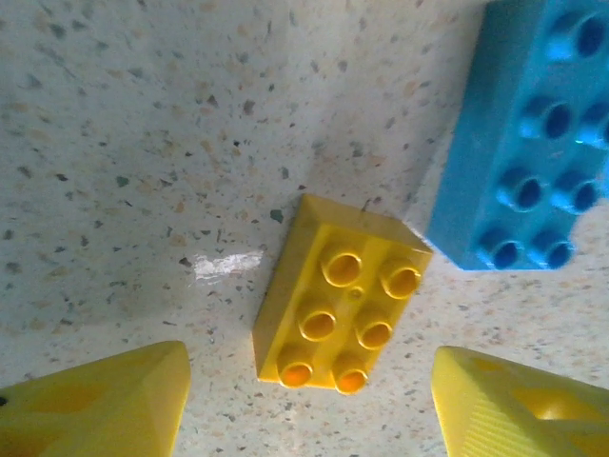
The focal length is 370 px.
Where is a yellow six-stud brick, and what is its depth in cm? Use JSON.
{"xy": [343, 319], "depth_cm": 9.7}
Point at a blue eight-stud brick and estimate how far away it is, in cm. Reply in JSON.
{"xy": [528, 143], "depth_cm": 8.2}
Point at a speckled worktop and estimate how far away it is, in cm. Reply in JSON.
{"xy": [143, 114], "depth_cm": 8.3}
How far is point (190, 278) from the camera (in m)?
0.102
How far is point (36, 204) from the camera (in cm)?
8.6
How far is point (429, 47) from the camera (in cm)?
8.9
